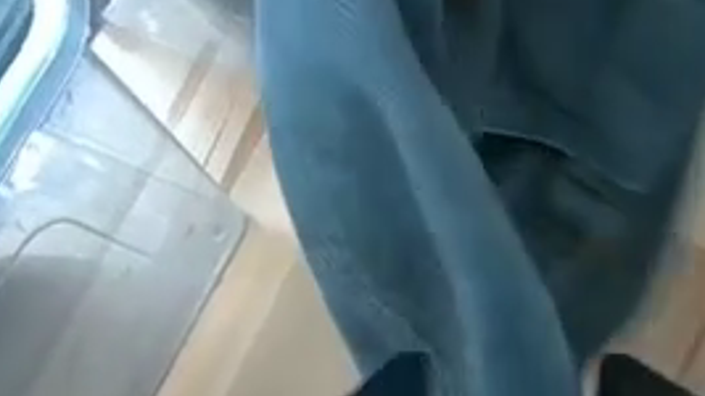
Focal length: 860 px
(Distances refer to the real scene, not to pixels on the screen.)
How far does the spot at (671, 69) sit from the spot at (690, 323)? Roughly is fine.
16 centimeters
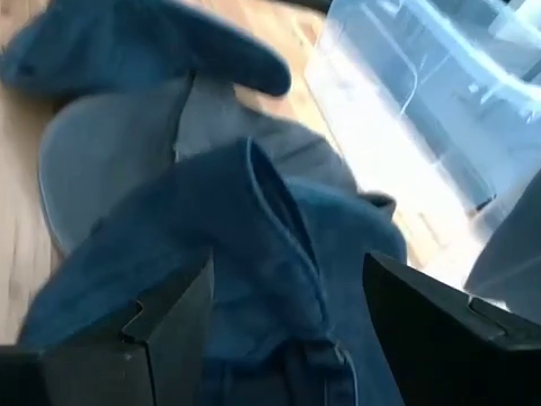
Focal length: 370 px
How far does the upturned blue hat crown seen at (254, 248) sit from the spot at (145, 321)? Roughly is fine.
9 centimeters
